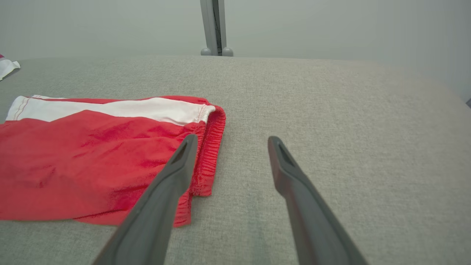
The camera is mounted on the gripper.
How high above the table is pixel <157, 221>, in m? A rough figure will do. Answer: 0.10 m
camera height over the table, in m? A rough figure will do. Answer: 0.16 m
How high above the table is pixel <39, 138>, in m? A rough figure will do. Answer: 0.02 m
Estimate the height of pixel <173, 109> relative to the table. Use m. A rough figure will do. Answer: 0.03 m
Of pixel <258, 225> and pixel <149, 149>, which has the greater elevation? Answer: Pixel <149, 149>
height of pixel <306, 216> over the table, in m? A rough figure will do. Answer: 0.09 m
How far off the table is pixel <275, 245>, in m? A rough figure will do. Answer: 0.00 m
